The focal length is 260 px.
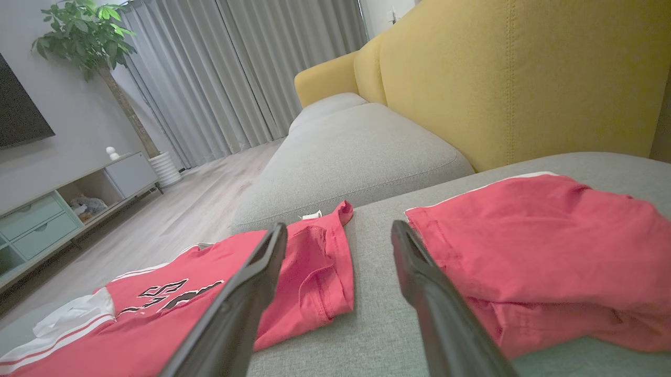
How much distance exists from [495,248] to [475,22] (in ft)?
1.49

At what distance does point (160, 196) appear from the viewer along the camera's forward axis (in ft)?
8.72

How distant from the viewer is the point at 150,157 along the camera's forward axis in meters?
2.94

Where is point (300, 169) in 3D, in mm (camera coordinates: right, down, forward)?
(-89, -101, 650)

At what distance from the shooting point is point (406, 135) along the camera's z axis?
655mm

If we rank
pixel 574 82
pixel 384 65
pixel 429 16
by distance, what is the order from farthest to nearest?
pixel 384 65
pixel 429 16
pixel 574 82

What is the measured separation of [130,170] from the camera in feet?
7.87

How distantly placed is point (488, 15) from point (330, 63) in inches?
93.20

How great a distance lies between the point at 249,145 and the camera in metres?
3.60

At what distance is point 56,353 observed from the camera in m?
0.24

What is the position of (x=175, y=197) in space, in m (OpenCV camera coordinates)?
(-1.501, -0.111, 2.401)

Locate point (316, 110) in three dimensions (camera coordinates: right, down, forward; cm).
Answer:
(-14.0, -72.3, 187.6)

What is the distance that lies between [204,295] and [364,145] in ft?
1.65

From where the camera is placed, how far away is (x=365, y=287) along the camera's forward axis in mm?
219

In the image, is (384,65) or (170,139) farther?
(170,139)

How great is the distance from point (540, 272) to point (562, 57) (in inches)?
16.51

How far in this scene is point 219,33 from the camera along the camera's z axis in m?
3.00

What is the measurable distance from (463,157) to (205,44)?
3630 millimetres

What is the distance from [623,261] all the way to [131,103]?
404.6cm

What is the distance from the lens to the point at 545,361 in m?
0.14

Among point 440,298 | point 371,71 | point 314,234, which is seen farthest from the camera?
point 371,71

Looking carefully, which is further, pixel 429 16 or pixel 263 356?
pixel 429 16

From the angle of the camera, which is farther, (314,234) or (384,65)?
(384,65)
